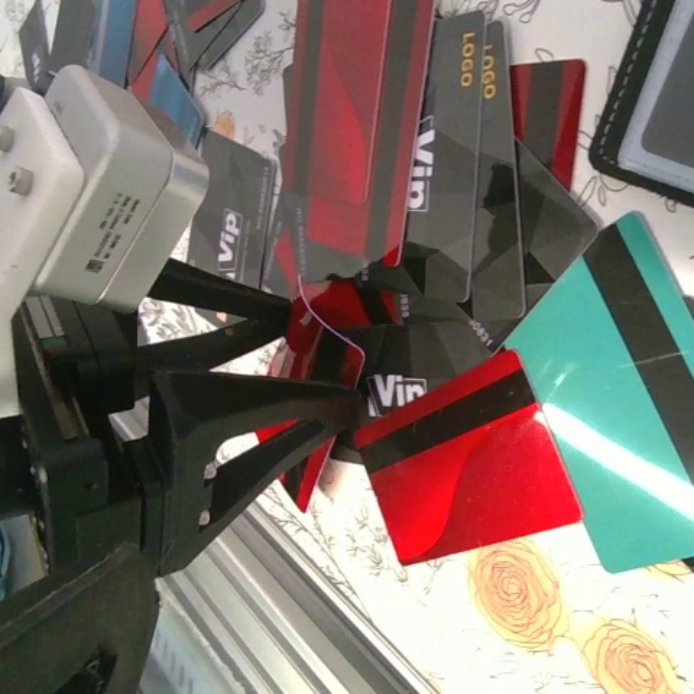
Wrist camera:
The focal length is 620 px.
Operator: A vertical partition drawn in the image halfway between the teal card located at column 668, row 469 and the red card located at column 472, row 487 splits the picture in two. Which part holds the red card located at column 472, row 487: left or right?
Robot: left
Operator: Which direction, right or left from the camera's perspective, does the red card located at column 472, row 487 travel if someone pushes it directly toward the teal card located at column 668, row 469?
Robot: right
